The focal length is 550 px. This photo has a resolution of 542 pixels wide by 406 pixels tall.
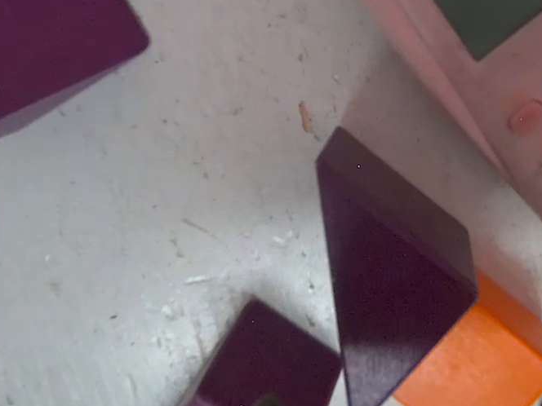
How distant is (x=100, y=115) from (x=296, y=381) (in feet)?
0.256

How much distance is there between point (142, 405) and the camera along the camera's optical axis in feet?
0.574

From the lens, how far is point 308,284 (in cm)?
15.0

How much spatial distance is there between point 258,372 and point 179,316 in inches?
1.17

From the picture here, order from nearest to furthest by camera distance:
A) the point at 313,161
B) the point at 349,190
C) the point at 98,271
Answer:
the point at 349,190 → the point at 313,161 → the point at 98,271

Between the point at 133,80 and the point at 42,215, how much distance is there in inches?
1.69

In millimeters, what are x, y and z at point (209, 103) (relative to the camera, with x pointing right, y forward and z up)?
(-14, 141, 24)

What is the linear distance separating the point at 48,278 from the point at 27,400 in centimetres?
3.7

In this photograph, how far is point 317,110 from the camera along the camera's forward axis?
5.29 inches

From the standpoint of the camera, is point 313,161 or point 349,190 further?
point 313,161

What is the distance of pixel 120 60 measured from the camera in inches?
5.36

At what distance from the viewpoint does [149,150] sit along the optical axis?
14.9cm

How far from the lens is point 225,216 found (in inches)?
5.89

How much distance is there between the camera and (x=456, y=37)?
0.105 metres

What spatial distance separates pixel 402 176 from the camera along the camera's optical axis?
0.133 meters

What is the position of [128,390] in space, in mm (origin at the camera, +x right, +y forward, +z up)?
(-36, 174, -46)

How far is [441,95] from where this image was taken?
4.39 inches

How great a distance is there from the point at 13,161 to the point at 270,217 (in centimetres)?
6.5

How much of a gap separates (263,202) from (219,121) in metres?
0.022

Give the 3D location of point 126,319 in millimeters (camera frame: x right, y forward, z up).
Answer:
(-36, 167, -27)

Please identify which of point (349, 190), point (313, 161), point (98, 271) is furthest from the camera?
point (98, 271)

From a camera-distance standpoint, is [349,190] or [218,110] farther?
[218,110]
